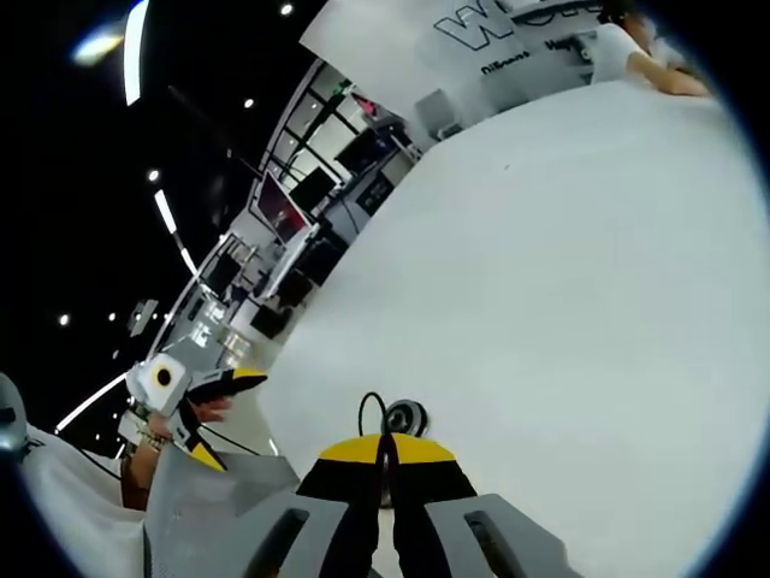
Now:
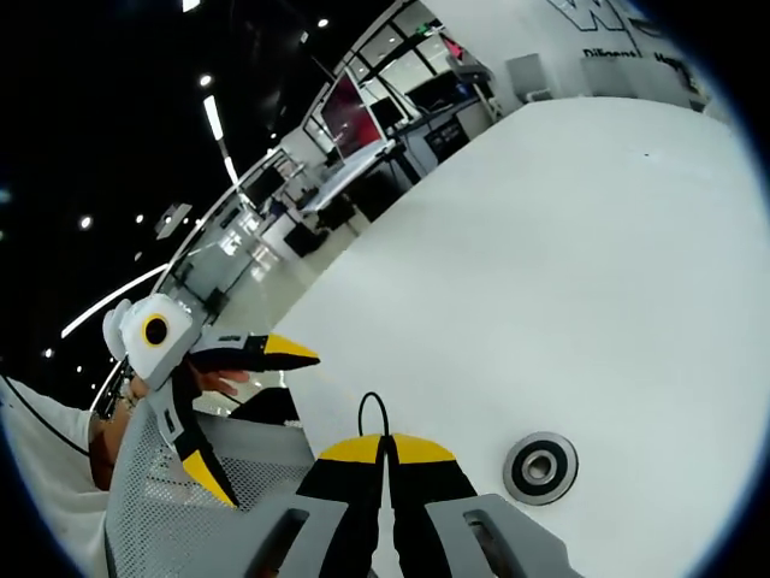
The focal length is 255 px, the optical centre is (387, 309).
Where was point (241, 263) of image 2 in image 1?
[214, 353]
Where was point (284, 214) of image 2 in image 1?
[246, 299]
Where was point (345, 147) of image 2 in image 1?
[284, 232]
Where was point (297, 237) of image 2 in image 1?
[263, 320]
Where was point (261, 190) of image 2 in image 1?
[220, 279]
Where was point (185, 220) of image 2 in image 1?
[154, 316]
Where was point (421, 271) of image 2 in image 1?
[344, 328]
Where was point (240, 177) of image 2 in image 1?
[198, 267]
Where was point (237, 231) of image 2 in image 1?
[205, 322]
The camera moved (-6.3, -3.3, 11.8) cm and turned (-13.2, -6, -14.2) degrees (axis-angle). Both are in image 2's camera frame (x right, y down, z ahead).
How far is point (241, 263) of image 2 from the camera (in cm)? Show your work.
In image 1: (214, 353)
Lens distortion: too large to triangulate
Depth: about 467.0 cm
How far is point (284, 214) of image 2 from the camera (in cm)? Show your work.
In image 1: (246, 299)
Lens distortion: too large to triangulate
Depth: about 346.8 cm
